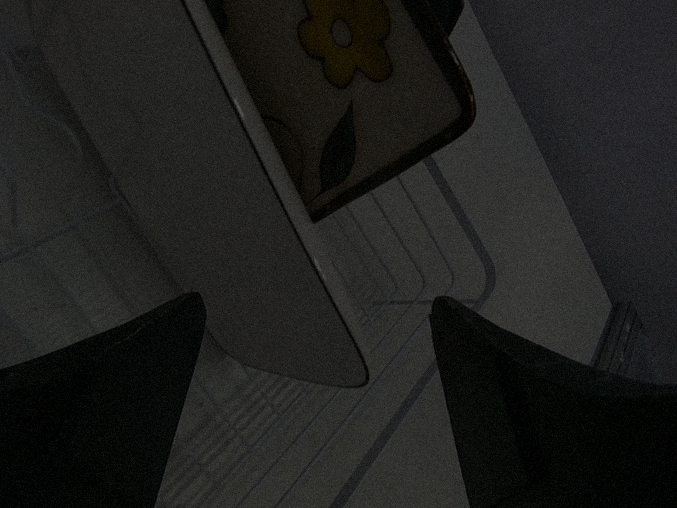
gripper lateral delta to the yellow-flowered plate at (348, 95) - Right by 13 mm
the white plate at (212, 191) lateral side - Left
